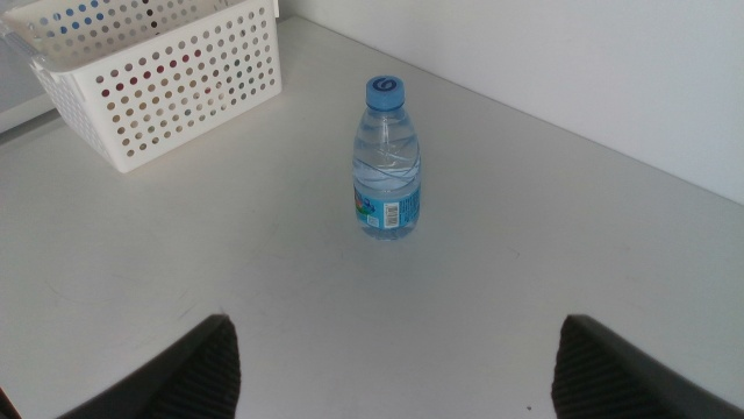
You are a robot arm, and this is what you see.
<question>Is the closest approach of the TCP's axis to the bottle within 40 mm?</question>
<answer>Yes.</answer>
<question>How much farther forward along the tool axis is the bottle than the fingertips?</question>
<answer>328 mm more.</answer>
